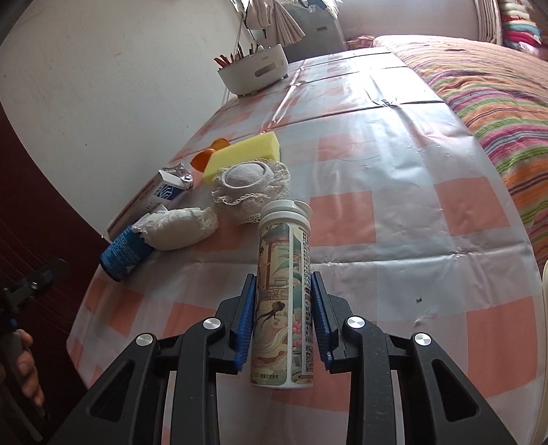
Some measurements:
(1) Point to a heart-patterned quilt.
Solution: Not visible.
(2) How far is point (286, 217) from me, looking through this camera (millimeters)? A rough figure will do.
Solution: About 128 millimeters.
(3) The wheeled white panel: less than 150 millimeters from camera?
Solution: No wheeled white panel in this image.
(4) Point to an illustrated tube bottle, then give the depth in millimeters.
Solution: (284, 290), 100 millimeters
